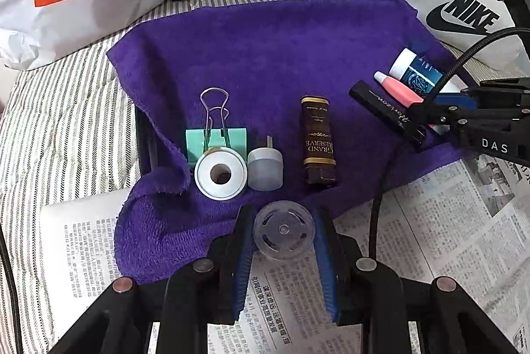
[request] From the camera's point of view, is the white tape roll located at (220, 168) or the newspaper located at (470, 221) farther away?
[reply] the newspaper
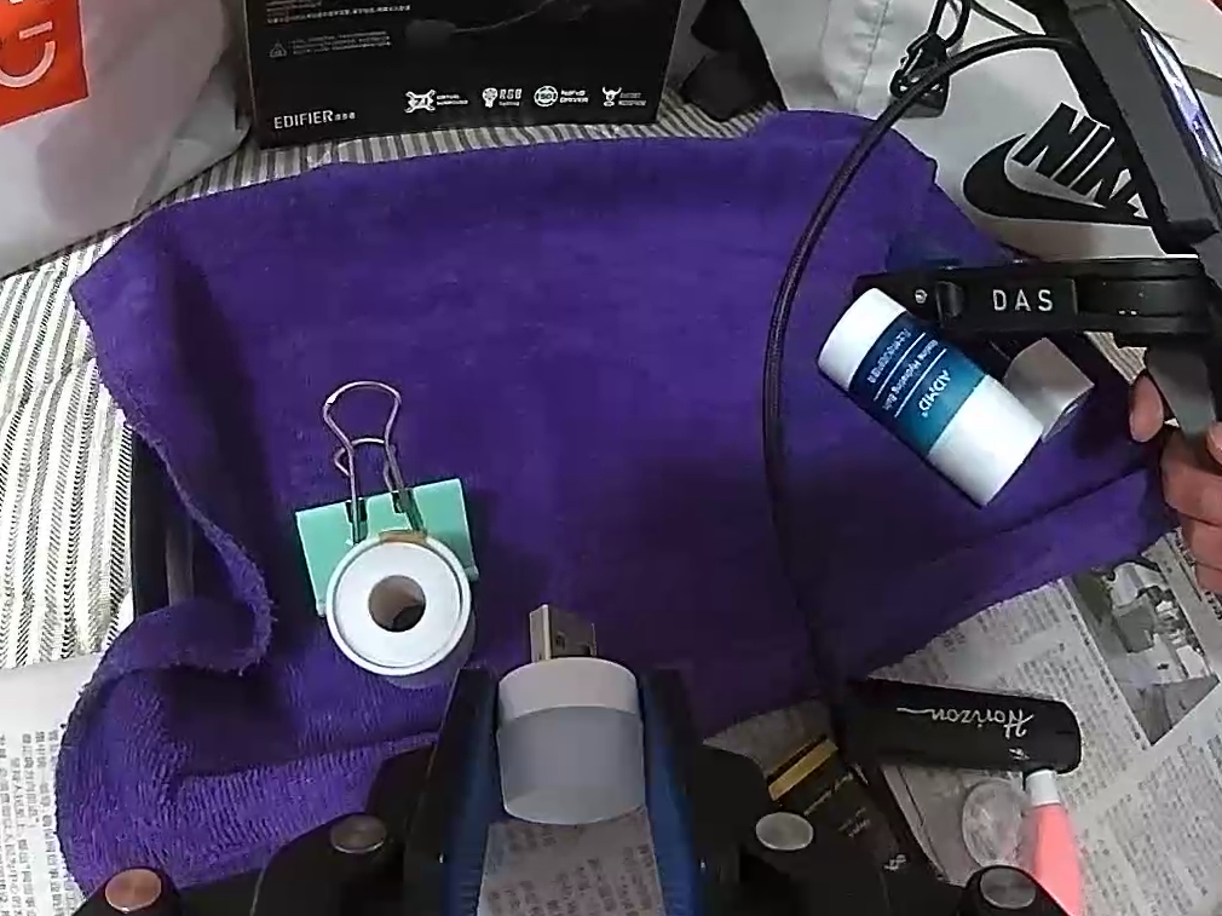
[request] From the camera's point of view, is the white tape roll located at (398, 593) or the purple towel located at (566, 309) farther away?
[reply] the purple towel
